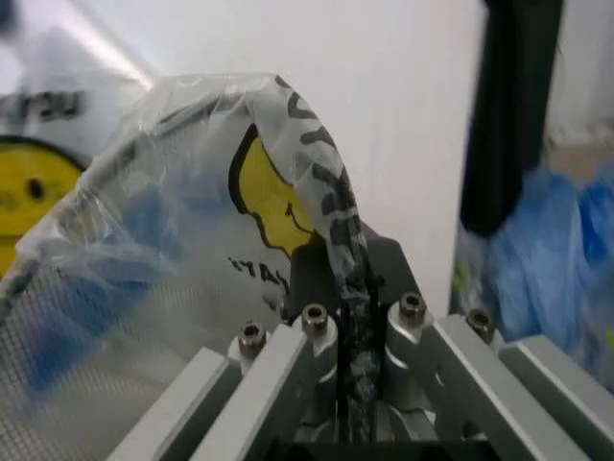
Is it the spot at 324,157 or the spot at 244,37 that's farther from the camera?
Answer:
the spot at 244,37
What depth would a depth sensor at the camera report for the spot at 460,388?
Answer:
about 7.2 cm
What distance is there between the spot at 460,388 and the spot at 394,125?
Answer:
about 32.3 cm
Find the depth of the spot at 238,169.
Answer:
about 12.6 cm
